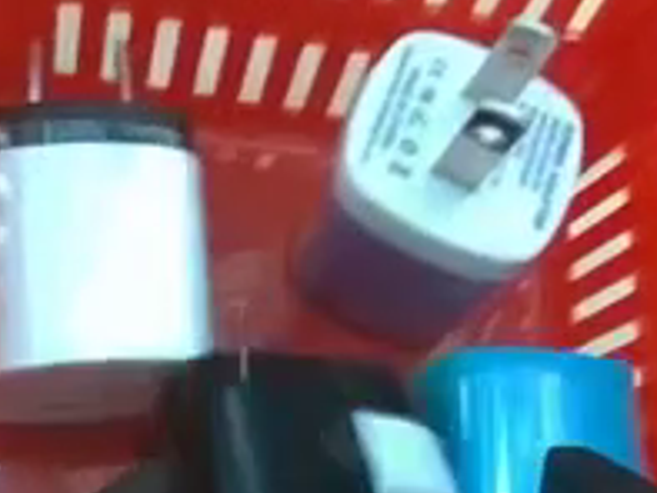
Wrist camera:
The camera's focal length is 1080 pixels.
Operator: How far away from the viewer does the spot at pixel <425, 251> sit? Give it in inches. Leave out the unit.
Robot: 5
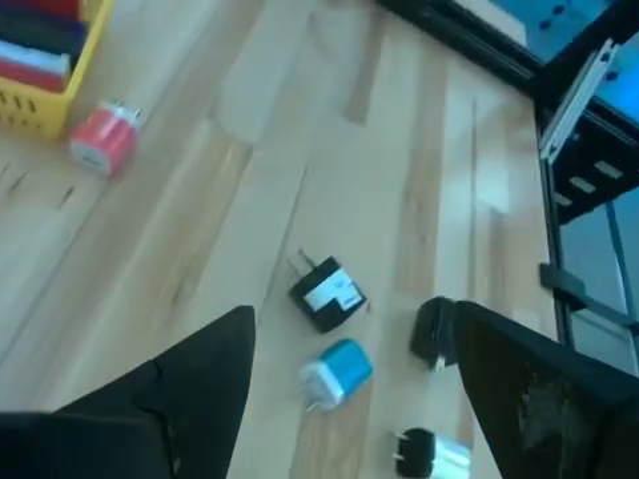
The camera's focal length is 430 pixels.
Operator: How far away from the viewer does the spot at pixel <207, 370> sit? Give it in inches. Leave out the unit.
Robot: 3
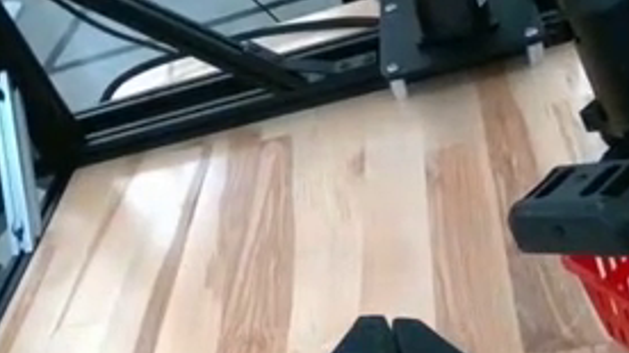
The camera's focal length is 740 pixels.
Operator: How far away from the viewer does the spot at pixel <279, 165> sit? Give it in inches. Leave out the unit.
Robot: 23
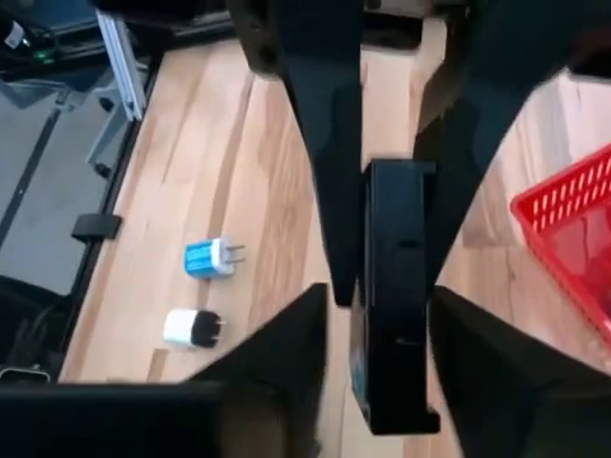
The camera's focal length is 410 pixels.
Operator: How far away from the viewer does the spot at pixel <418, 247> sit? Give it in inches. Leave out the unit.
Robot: 4
